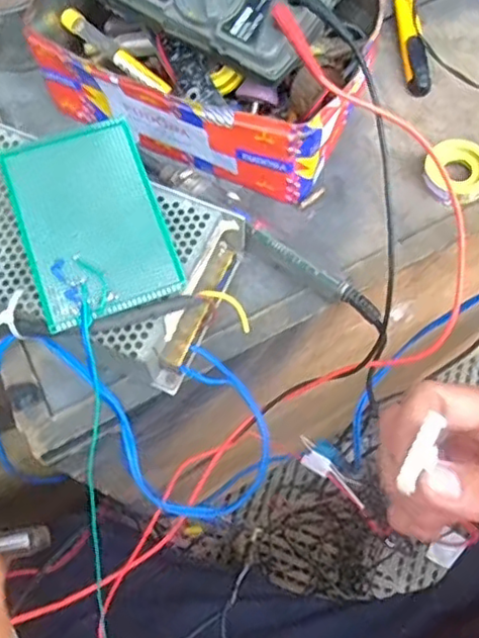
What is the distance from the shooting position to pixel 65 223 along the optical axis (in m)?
0.375

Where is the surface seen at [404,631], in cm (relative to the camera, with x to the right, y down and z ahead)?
(13.2, 24.8, 53.3)

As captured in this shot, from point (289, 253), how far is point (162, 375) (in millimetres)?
117

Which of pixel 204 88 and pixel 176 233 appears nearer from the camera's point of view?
pixel 176 233

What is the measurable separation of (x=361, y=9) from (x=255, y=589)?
46.5cm

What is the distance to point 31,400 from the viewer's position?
0.417 meters

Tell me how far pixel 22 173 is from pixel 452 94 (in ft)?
1.081

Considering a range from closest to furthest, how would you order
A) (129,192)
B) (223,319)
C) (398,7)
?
(129,192) → (223,319) → (398,7)

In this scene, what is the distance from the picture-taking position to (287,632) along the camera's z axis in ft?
1.762

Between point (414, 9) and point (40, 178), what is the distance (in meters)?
0.339

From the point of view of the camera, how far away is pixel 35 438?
406 millimetres

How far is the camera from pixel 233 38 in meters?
0.406

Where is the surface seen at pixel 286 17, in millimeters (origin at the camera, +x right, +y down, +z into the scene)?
(29, -183, 383)

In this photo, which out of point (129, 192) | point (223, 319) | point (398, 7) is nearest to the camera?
point (129, 192)

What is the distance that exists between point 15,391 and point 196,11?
0.890 ft

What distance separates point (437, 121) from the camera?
1.621 ft

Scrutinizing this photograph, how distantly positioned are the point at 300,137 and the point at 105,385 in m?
0.200

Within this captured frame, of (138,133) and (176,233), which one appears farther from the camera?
(138,133)

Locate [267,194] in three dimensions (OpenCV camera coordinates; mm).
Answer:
(20, -91, 466)

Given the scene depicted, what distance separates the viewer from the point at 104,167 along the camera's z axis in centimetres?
38.6

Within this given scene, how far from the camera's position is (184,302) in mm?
380

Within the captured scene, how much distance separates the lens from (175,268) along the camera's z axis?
0.374 metres

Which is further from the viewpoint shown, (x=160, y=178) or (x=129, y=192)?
(x=160, y=178)
